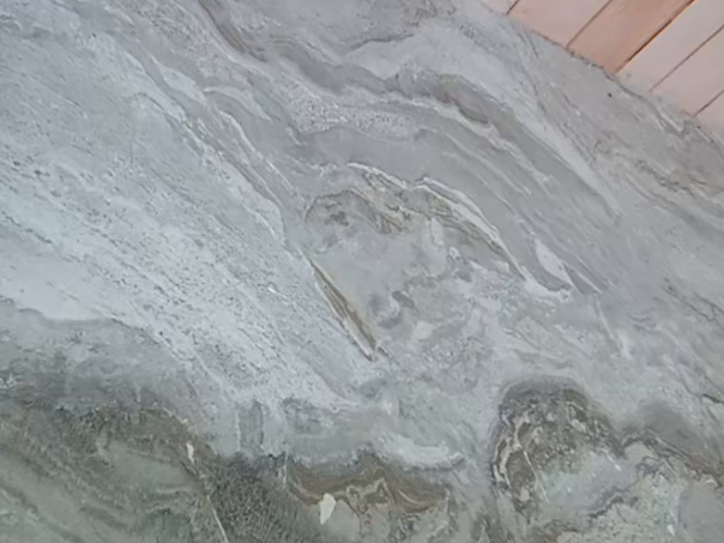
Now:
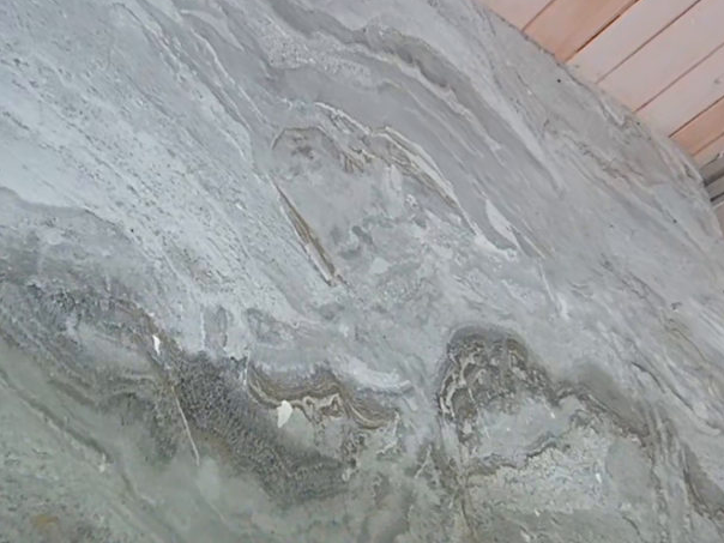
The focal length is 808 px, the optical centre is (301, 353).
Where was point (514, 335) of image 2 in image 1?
[572, 383]
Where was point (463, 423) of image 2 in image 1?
[519, 490]
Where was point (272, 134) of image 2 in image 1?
[304, 205]
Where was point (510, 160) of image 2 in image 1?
[559, 191]
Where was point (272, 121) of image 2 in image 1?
[303, 191]
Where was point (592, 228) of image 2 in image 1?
[653, 251]
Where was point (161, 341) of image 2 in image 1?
[194, 448]
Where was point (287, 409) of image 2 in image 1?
[329, 502]
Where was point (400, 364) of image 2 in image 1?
[450, 435]
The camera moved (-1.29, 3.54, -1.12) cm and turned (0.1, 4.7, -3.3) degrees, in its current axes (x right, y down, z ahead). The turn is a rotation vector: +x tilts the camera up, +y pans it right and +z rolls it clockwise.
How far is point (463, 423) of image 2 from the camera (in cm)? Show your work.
In image 1: (519, 490)
Lens distortion: small, but non-square pixels can throw off triangulation
Depth ≈ 41.5 cm
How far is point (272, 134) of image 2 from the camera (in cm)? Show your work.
In image 1: (304, 205)
Lens distortion: small, but non-square pixels can throw off triangulation
Depth ≈ 40.5 cm
